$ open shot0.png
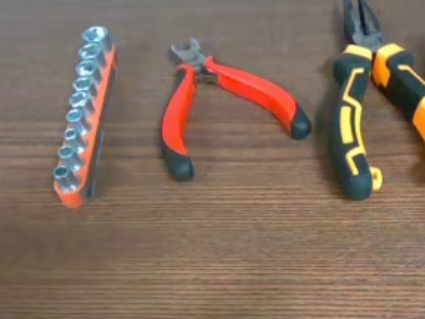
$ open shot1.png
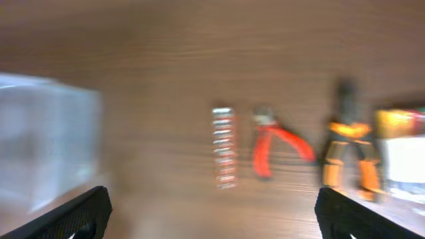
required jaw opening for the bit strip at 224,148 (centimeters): 3.3
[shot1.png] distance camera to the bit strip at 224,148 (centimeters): 33.0
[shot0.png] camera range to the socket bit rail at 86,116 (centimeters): 26.3
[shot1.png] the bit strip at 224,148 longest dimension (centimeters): 12.6
